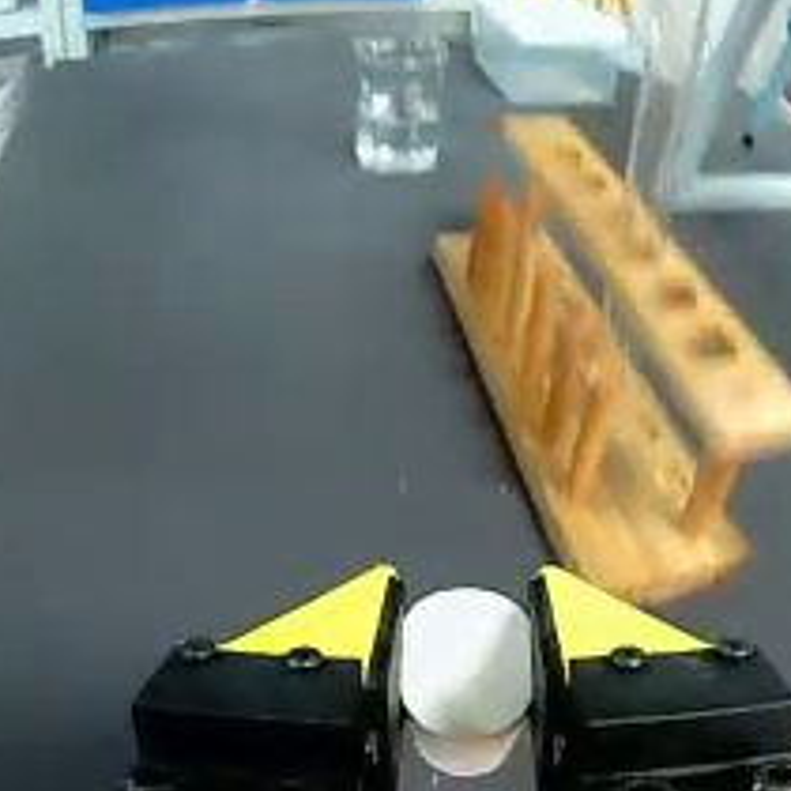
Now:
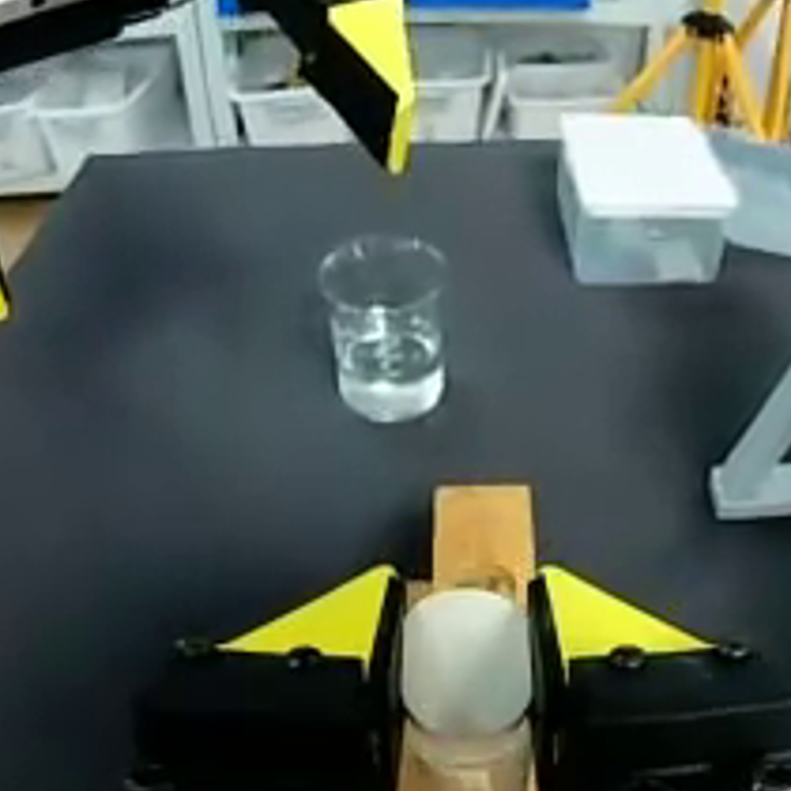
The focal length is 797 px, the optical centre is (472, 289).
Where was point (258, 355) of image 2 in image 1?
[276, 149]
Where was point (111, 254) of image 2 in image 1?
[112, 110]
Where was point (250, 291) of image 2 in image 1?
[251, 119]
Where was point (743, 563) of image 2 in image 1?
[691, 232]
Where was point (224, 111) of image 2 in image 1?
hidden
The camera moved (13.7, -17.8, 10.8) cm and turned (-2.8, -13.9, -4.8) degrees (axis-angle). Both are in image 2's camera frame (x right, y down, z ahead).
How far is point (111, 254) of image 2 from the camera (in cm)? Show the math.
Match in image 1: (112, 110)
Lens distortion: too large to triangulate
Depth by eye ≈ 55.9 cm
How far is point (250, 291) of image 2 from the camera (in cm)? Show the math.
Match in image 1: (251, 119)
Lens distortion: too large to triangulate
Depth by eye ≈ 52.4 cm
